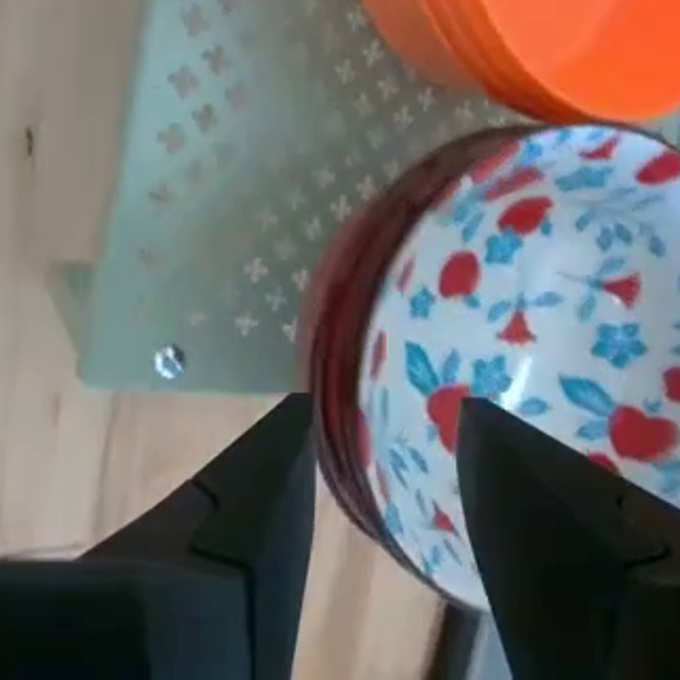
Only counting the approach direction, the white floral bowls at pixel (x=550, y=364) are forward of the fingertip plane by 9 centimeters.
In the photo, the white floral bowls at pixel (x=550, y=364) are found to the right of the gripper.
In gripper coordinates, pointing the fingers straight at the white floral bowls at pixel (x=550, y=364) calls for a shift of 6 centimeters to the right and 4 centimeters down.
